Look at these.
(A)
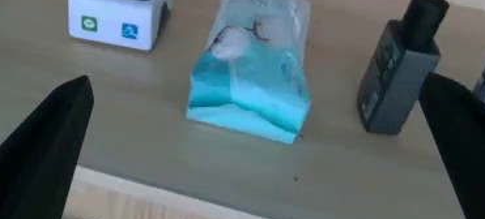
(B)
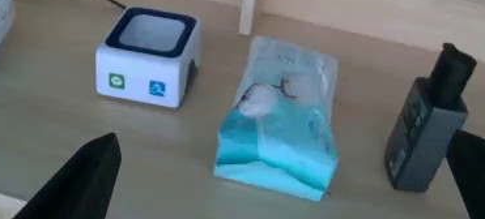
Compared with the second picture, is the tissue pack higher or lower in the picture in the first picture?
Higher
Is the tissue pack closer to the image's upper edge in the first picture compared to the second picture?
Yes
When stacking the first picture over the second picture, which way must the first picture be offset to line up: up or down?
Down
